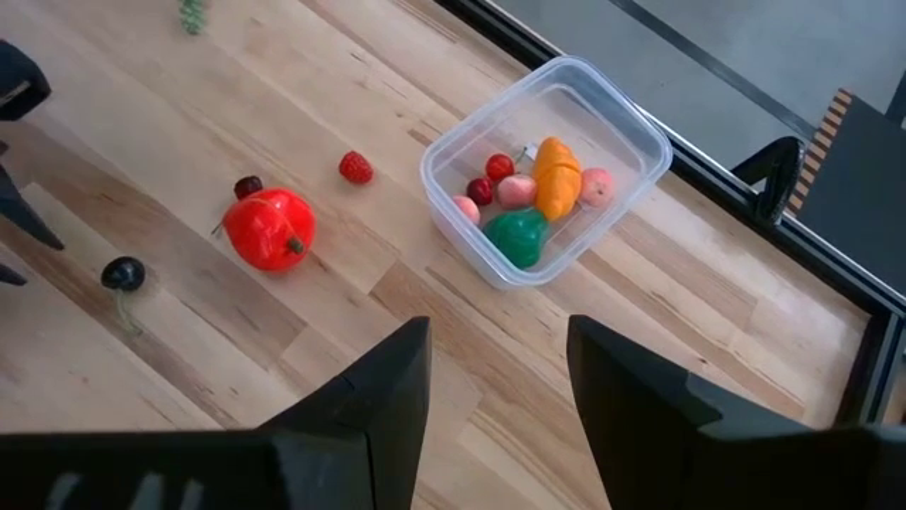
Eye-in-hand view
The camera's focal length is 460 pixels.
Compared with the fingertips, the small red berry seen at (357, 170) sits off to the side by 96 mm to the left.
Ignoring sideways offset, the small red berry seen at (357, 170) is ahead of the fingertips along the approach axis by 276 mm.
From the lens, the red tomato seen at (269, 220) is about 311 mm away.
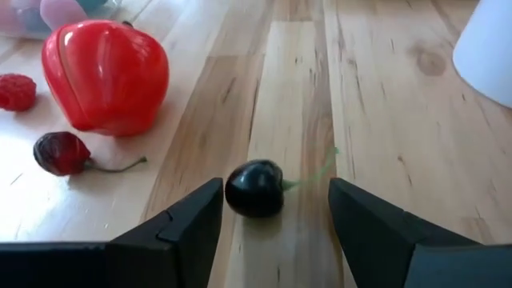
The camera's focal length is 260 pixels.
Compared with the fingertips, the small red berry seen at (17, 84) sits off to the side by 166 mm to the left.
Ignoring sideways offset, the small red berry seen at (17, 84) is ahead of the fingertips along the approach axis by 73 mm.
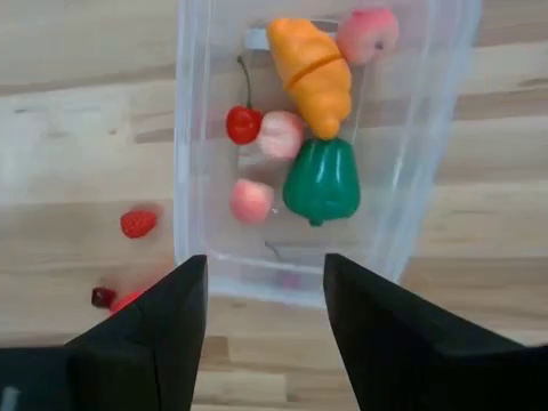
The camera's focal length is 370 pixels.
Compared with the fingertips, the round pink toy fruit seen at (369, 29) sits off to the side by 61 mm to the right.
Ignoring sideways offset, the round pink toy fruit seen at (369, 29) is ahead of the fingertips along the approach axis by 123 mm.
